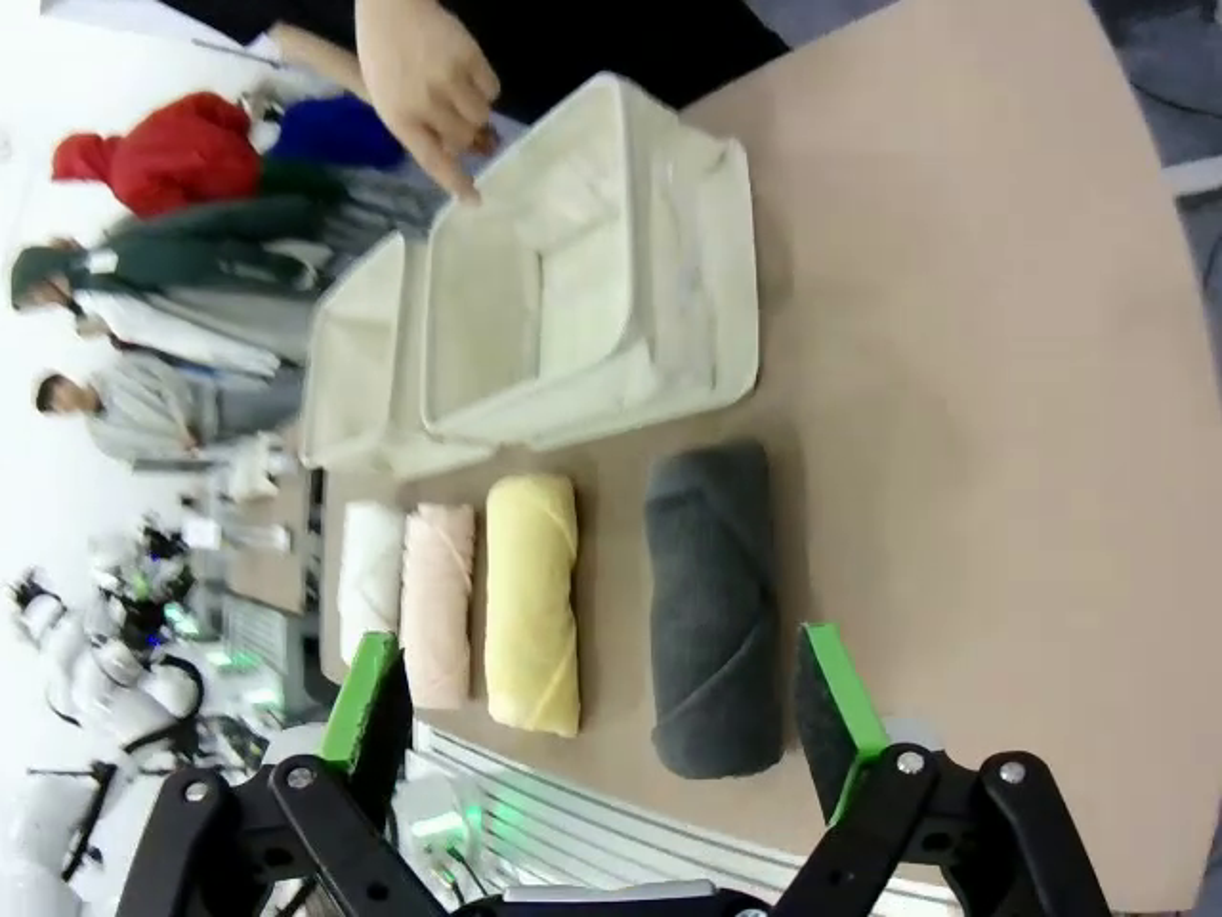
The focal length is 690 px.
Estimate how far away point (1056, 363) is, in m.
0.319
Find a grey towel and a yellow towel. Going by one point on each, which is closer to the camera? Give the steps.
Grey towel: pixel (711, 495), depth ≈ 41.5 cm
Yellow towel: pixel (531, 514), depth ≈ 56.9 cm
Depths: 41.5 < 56.9
Closer to the camera: grey towel
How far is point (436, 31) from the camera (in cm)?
42.3
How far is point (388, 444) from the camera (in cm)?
69.2
